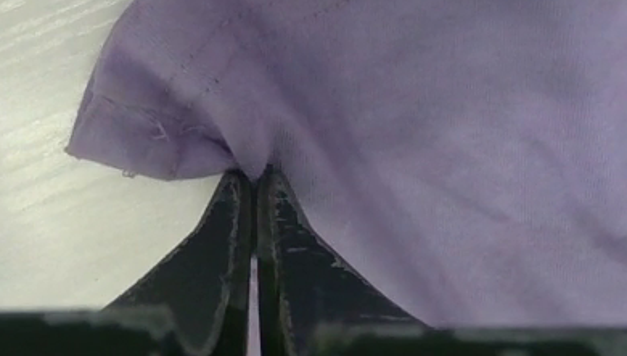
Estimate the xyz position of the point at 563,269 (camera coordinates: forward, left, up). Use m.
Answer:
(0.186, -0.064, -0.023)

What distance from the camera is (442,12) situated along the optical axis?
0.146 meters

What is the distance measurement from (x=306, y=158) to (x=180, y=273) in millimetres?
70

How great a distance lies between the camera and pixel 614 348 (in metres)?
0.035

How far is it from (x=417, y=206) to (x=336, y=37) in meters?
0.048

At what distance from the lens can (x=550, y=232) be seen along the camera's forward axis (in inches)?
7.05

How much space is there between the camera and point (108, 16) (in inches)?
5.39

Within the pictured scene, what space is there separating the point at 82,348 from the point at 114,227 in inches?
5.33

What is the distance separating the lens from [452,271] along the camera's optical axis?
0.597ft

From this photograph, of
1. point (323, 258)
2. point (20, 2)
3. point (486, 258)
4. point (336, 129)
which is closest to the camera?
point (323, 258)

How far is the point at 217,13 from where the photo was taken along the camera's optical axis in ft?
0.459

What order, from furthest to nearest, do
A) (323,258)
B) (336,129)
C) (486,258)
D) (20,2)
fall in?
1. (486,258)
2. (336,129)
3. (20,2)
4. (323,258)

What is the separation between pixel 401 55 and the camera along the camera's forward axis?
0.150 m

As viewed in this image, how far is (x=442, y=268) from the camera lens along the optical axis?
0.181 m

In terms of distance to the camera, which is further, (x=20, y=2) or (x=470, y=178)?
(x=470, y=178)

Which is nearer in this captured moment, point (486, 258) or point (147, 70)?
point (147, 70)

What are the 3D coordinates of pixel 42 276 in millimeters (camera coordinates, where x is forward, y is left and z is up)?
(168, 66, -24)

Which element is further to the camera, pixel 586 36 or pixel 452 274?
pixel 452 274

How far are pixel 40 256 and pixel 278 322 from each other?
0.354 ft

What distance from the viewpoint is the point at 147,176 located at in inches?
6.19

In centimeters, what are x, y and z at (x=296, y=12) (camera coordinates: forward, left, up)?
(14.2, 0.4, 3.4)

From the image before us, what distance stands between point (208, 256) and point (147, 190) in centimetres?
6.7

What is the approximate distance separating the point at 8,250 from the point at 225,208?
7.4cm
